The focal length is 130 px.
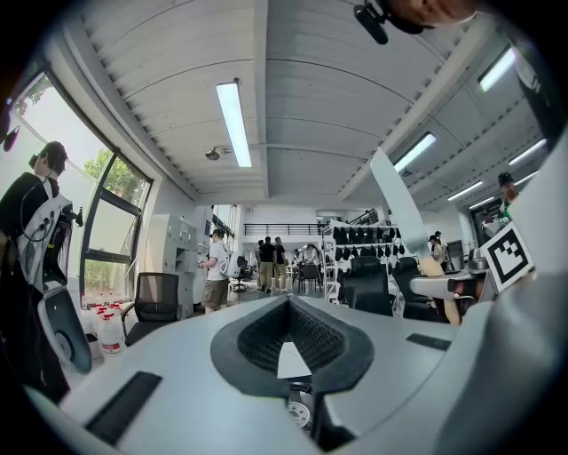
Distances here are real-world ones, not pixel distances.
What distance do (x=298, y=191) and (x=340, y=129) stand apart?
190.7 cm

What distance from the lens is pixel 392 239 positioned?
282.4cm

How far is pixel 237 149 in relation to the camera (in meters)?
1.552

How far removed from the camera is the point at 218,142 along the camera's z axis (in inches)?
69.50

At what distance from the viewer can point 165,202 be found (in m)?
2.061

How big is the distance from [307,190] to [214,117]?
100.71 inches

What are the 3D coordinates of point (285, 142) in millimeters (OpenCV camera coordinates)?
(-9, -1367, 1893)

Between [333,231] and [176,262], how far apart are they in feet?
10.137

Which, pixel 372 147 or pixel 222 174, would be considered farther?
pixel 222 174

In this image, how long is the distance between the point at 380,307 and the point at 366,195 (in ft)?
11.264

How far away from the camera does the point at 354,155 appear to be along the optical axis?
2058 millimetres

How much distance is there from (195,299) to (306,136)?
3.659m

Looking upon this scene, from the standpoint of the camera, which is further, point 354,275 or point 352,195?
point 352,195

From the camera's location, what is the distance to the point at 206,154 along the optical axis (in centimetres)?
152.0

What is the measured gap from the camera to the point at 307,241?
209.48 inches

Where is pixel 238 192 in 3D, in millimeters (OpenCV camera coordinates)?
(-1186, -925, 3171)

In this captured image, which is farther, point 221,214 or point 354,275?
point 221,214

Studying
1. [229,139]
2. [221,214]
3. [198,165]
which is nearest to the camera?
[229,139]

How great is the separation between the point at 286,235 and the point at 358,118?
14.405 ft

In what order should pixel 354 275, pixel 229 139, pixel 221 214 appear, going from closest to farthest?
1. pixel 354 275
2. pixel 229 139
3. pixel 221 214

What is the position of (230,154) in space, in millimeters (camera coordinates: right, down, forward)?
(-960, -1302, 2043)

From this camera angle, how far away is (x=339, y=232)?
8.816 ft

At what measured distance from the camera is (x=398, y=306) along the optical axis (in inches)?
56.31
